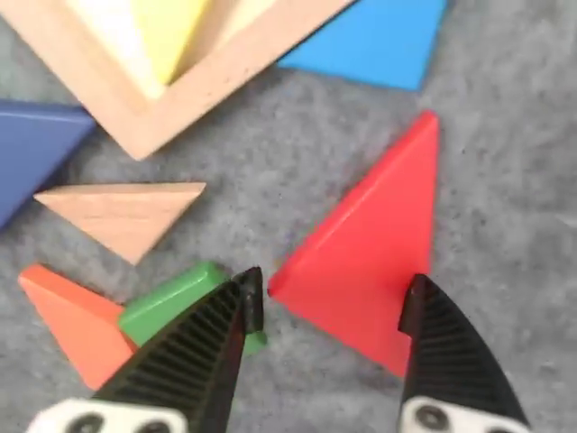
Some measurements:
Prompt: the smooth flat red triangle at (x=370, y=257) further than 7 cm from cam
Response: yes

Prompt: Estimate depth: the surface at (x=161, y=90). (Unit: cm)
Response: 10.2

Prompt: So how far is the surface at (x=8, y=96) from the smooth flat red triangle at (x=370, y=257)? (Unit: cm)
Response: 10.7

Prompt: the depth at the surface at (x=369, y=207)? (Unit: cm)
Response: 10.7

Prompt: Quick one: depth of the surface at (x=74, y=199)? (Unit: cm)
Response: 11.2

